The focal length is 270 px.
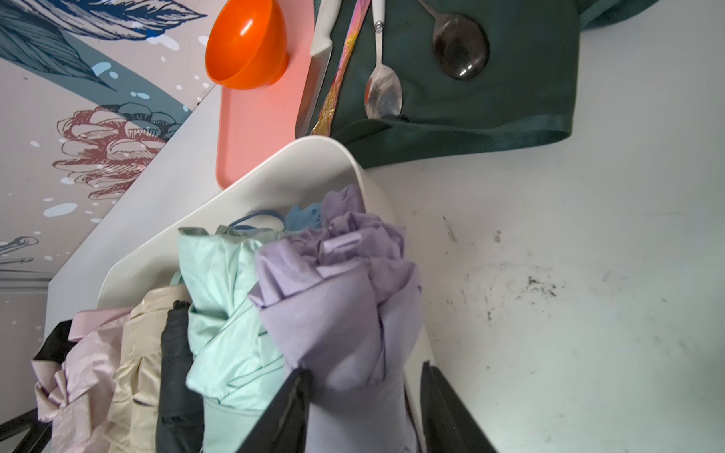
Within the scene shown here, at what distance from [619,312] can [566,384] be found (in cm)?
4.8

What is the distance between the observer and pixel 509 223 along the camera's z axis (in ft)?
0.611

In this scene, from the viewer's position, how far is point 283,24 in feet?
0.968

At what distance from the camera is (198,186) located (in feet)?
1.294

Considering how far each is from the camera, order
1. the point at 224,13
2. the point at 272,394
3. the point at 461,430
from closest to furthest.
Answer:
the point at 461,430
the point at 272,394
the point at 224,13

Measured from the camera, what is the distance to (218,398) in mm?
144

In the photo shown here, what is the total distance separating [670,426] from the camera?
135 mm

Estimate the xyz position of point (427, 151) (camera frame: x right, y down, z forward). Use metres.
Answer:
(0.053, -0.057, 0.219)

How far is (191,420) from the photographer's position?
6.43 inches

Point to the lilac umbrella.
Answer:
(333, 301)

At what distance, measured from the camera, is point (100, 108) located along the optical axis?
44.5 cm

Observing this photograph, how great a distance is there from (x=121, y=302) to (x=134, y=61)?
341 millimetres

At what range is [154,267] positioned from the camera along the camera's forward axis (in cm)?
30.9

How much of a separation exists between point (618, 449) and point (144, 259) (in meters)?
0.409

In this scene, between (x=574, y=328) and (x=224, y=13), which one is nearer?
(x=574, y=328)

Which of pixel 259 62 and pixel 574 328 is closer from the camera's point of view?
pixel 574 328

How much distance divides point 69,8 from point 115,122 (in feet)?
0.537

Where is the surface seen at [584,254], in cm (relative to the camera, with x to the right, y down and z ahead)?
(13.5, 1.6, 16.3)
